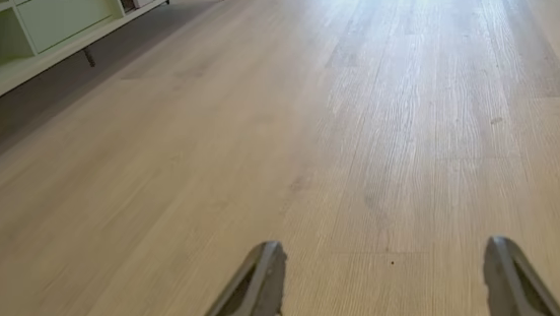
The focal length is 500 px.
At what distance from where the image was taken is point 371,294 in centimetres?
76.7

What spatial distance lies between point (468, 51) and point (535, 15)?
0.421 meters

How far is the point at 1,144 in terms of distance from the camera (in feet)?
5.315

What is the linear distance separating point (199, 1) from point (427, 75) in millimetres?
1778

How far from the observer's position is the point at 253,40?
6.886 feet

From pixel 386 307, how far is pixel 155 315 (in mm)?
367

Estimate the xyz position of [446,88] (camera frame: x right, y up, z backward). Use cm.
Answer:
(46.4, 19.2, -136.1)

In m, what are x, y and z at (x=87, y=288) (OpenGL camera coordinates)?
(-0.327, -0.228, -0.949)

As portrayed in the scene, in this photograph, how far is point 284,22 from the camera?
2253mm

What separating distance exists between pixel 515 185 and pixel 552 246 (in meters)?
0.184

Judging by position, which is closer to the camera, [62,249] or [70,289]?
[70,289]

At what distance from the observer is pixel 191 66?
1940mm

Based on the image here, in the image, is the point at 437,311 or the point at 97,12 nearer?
the point at 437,311

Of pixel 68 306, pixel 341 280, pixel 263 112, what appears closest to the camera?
pixel 341 280

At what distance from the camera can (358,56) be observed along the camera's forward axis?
1717mm

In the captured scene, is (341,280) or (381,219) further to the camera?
(381,219)

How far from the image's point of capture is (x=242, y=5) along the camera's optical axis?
8.729 feet

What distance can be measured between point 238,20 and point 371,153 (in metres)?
1.460

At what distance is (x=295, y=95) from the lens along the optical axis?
1.520 meters

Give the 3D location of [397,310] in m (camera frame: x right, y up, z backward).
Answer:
(0.173, -0.228, -0.728)

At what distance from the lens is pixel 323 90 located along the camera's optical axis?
4.961ft

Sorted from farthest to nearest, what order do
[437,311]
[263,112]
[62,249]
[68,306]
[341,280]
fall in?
[263,112] → [62,249] → [68,306] → [341,280] → [437,311]

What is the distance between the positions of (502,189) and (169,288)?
630 millimetres
